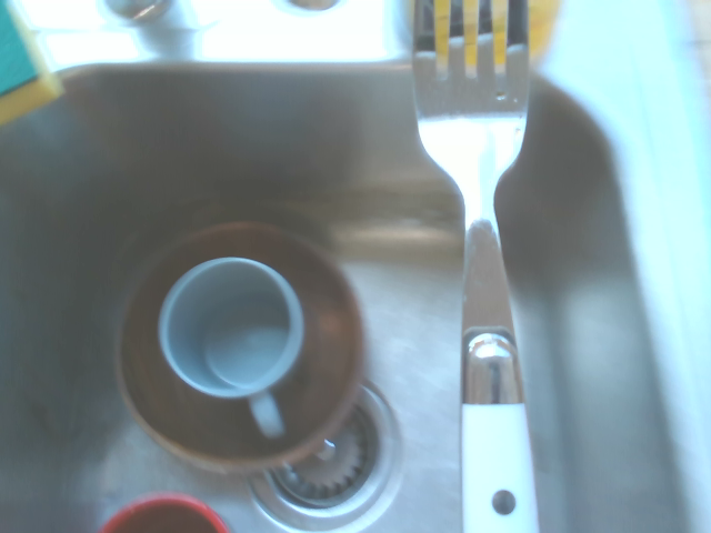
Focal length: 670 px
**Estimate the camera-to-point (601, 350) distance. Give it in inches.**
about 15.4in

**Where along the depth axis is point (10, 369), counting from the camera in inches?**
about 16.4in

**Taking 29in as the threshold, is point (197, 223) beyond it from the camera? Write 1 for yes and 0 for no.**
0

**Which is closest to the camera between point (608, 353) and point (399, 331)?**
point (608, 353)

